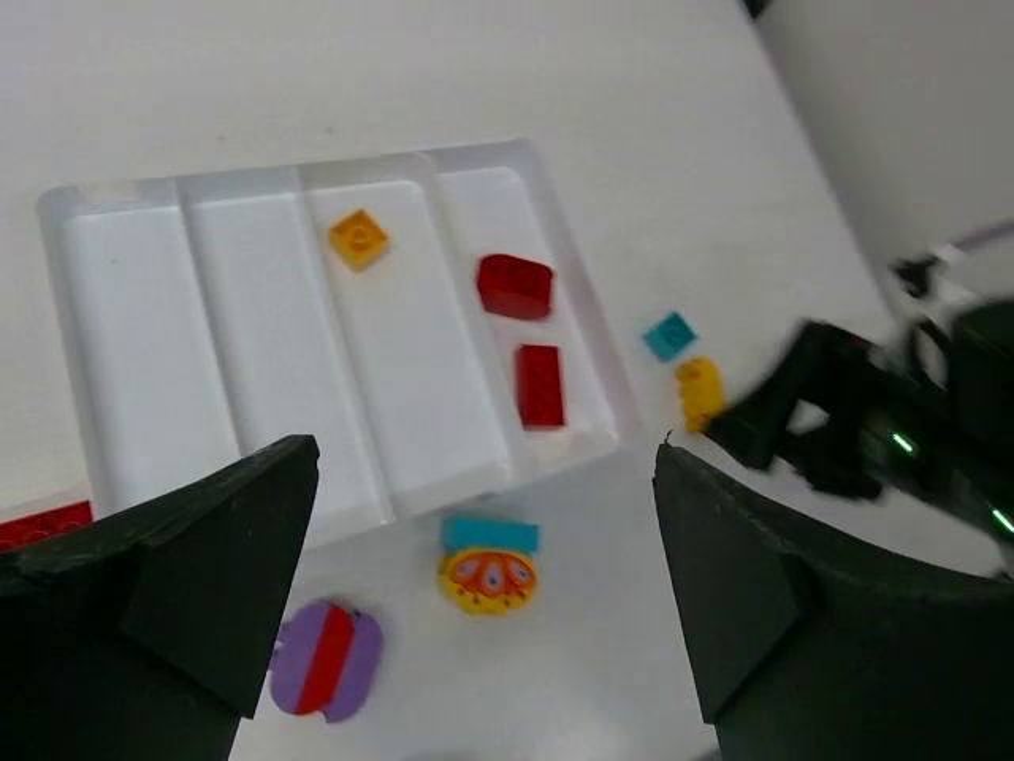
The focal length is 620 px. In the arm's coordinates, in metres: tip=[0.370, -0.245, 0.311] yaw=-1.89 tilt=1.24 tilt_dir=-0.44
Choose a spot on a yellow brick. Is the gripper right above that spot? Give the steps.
Yellow brick: pixel (358, 238)
Spot straight below the gripper: (345, 549)
Offset right in the image ≈ -0.014 m (measured parallel to the ground, though from here the point appears right of the landing spot)
Offset up in the image ≈ 0.223 m
Image right, in the arm's axes = (cos(yaw), sin(yaw)) = (cos(-1.89), sin(-1.89)) = (-0.314, -0.949)
Image up, in the arm's axes = (-sin(yaw), cos(yaw)) = (0.949, -0.314)
Move = offset right * image right + offset up * image up = -0.014 * (-0.314, -0.949) + 0.223 * (0.949, -0.314) = (0.216, -0.057) m
New position = tip + move = (0.370, -0.245) + (0.216, -0.057) = (0.586, -0.302) m
Distance to move = sqrt(0.216^2 + (-0.057)^2) = 0.223 m
Lined up (within 0.02 m)? 0.223 >= 0.02, so no
